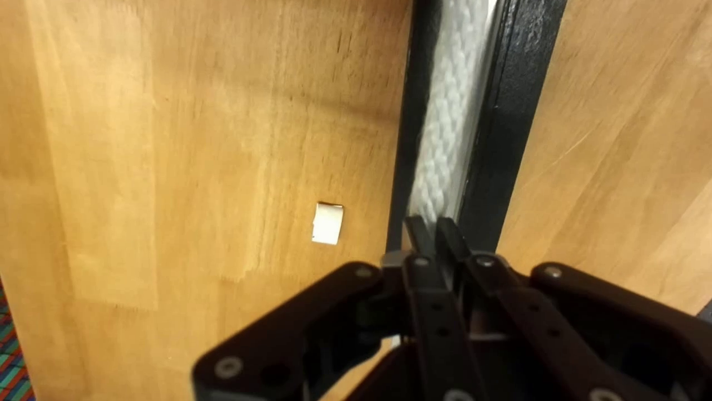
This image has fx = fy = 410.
The surface at (558, 21) and the surface at (240, 184) differ in depth, and the closer of them is the surface at (558, 21).
The camera's distance to the surface at (621, 165) comes out to 11 inches.
The picture puts the surface at (252, 40) at a depth of 10 inches.
The nearer to the camera, of the surface at (572, 116) and the surface at (376, 214), is the surface at (572, 116).
Relative to the camera, the surface at (167, 139) sits at a depth of 12 inches.
Straight-line distance, the surface at (376, 214) to the surface at (621, 165): 7 inches.
